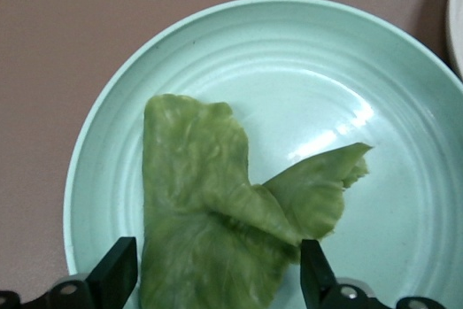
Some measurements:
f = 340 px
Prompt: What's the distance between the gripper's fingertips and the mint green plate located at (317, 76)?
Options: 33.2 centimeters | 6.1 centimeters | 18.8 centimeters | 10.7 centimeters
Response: 10.7 centimeters

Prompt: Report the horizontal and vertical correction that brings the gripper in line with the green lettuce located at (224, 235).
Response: right 0.3 centimeters and up 1.6 centimeters

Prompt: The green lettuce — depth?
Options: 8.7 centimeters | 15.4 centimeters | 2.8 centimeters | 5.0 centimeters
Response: 15.4 centimeters

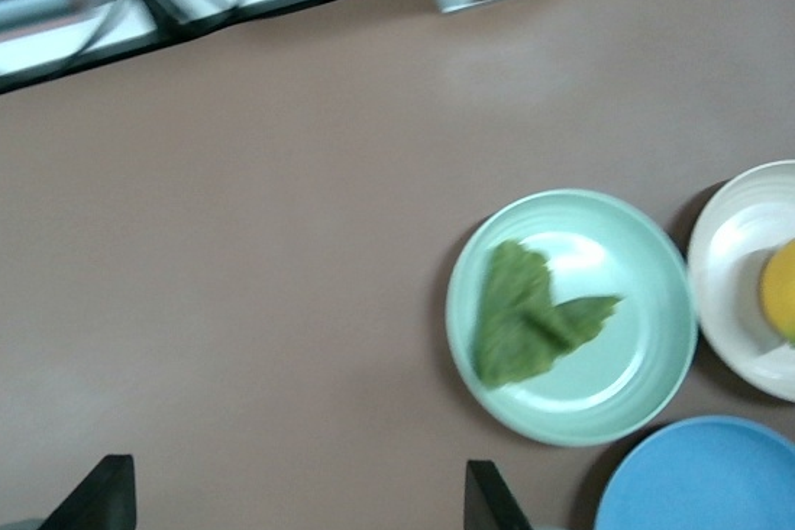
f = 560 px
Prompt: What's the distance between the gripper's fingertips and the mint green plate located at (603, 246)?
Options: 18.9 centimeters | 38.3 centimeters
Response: 38.3 centimeters

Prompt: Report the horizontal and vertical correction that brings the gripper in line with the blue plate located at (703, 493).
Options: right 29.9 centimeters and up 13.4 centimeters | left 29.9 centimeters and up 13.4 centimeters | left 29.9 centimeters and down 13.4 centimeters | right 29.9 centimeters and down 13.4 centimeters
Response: right 29.9 centimeters and down 13.4 centimeters

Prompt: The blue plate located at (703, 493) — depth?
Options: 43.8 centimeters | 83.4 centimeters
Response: 43.8 centimeters

